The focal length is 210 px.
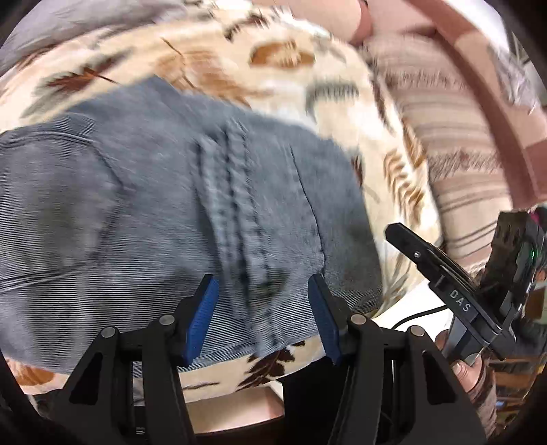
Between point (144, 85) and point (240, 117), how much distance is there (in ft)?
0.336

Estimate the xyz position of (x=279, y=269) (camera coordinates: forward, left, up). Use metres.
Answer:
(0.145, -0.012, -0.031)

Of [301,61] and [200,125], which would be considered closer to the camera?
[200,125]

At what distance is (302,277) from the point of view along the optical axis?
15.2 centimetres

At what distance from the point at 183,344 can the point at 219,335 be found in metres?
0.069

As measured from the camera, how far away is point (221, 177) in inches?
5.76

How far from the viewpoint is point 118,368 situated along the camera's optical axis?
48 mm

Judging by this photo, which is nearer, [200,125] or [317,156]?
[200,125]

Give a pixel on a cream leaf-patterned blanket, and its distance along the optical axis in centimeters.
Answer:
(239, 62), 24.0 centimeters

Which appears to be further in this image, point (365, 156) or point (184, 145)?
point (365, 156)

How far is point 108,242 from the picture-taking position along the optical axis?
117 millimetres

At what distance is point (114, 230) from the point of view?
12.3 cm

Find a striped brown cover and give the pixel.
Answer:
(455, 164)

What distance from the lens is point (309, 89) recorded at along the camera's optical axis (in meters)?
0.278

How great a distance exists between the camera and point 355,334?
68mm

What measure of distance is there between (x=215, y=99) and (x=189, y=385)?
26.2cm

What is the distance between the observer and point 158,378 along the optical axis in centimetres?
4.5

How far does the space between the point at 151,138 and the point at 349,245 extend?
19.3cm

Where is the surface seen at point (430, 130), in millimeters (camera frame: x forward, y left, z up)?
(347, -402, 226)
